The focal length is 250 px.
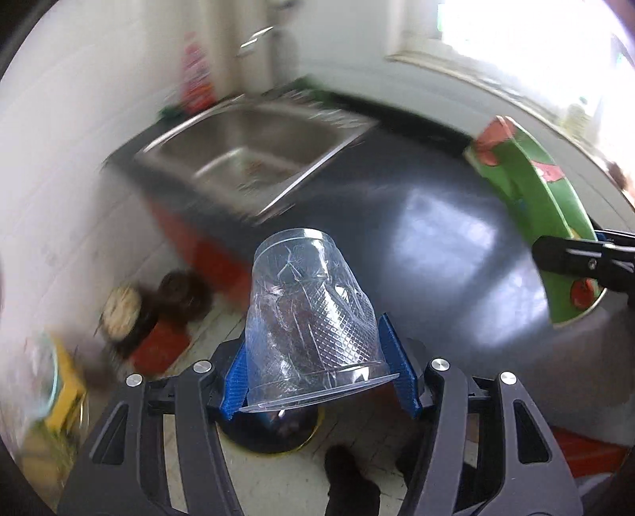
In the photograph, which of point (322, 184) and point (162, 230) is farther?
point (162, 230)

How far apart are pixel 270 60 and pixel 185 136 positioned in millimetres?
340

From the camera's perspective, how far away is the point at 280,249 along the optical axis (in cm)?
12.1

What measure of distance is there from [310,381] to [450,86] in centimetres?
60.5

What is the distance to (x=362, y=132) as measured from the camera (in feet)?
1.529

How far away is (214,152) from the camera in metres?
0.662

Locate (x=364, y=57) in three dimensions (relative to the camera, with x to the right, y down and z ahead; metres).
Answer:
(0.116, -0.490, 0.440)

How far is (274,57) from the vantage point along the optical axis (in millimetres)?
538

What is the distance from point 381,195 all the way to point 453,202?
0.129 meters

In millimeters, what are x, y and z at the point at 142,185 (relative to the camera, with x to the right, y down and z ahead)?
(-365, -152, 398)

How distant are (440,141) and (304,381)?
599 mm

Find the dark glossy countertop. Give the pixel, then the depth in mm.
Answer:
[437,222], 325 mm

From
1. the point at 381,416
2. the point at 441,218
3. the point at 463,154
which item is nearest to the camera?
the point at 441,218

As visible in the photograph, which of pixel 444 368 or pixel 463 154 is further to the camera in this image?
pixel 463 154

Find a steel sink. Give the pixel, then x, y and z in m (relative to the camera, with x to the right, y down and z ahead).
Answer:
[254,155], at (-0.197, -0.322, 0.702)

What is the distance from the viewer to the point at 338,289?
0.357 ft

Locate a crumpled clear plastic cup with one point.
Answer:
[312, 322]

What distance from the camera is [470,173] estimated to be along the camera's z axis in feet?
1.350

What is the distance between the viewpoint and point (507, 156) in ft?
0.329

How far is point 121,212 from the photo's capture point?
0.666m
